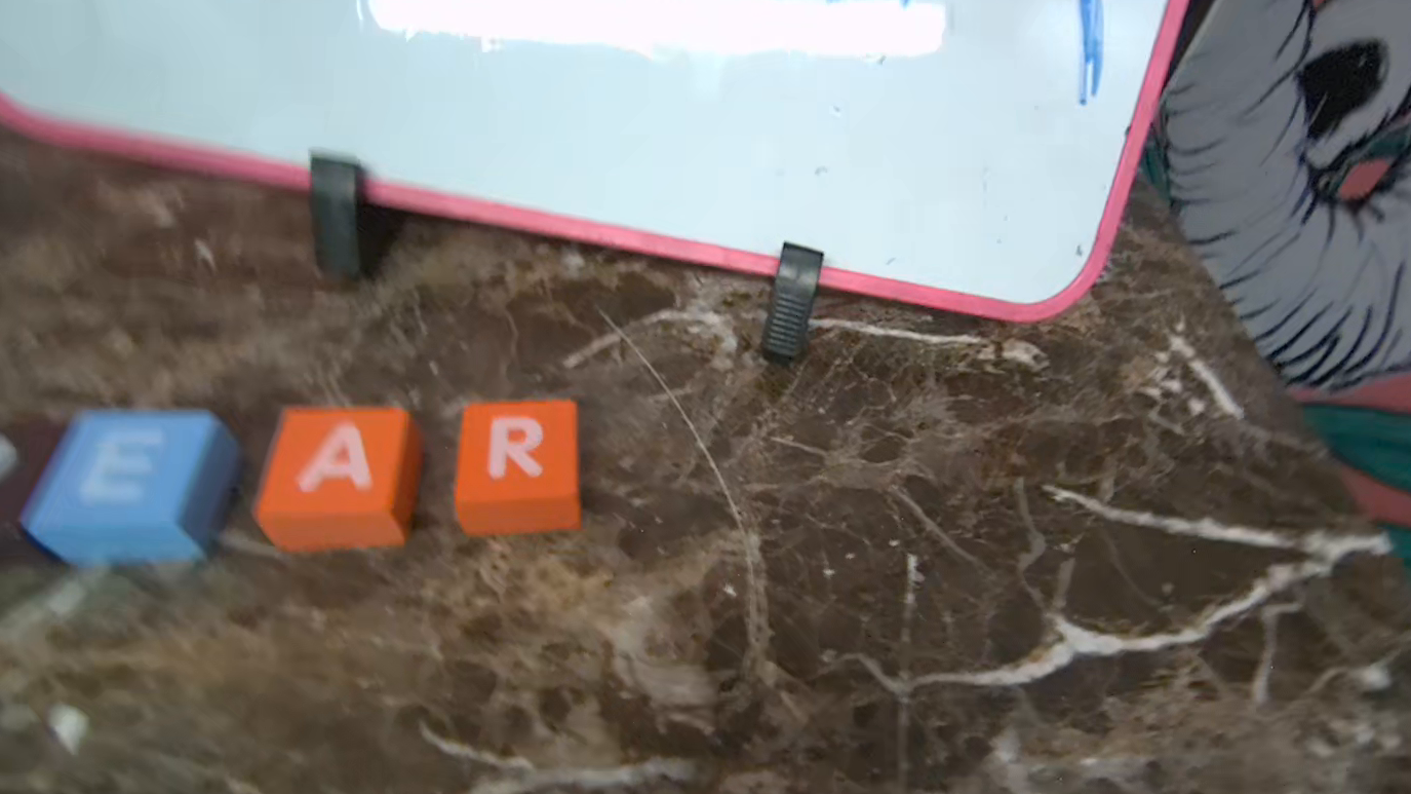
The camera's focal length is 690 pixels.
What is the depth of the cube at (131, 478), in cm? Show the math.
Real size ≈ 3.5 cm
Edge pixels: (131, 411), (131, 563)
Size in pixels = 563 - 411 = 152 px
Distance = focal length × real size / size in pixels = 690 × 3.5 / 152 = 15.9 cm
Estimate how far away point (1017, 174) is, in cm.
21.1
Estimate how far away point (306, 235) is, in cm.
22.6
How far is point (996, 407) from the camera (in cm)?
23.3
